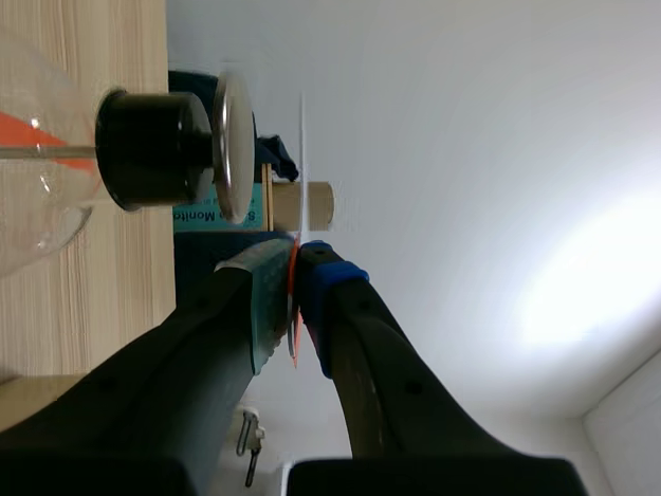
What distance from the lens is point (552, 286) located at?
1.432m

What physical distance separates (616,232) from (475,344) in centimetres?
69.3

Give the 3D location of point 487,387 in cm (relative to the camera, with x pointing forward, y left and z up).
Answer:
(199.2, -75.9, -67.8)

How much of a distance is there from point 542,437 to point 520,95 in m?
2.001

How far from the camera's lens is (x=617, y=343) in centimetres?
168.8

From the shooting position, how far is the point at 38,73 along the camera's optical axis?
0.265m

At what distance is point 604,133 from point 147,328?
1.137 m

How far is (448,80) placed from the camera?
3.092 ft

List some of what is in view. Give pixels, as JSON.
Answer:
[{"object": "white paddle", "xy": [304, 153]}]

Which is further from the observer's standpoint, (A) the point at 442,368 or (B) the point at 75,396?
(A) the point at 442,368

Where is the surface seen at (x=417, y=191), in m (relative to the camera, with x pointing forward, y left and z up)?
(1.150, -0.241, 0.156)

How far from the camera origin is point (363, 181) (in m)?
1.125

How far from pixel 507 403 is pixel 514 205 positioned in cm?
137.4

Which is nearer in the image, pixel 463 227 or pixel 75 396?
pixel 75 396

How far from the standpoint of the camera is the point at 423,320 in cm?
159.0

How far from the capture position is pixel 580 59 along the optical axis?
915 mm

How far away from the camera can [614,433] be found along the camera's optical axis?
6.540 feet

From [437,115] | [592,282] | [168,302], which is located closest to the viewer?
[168,302]
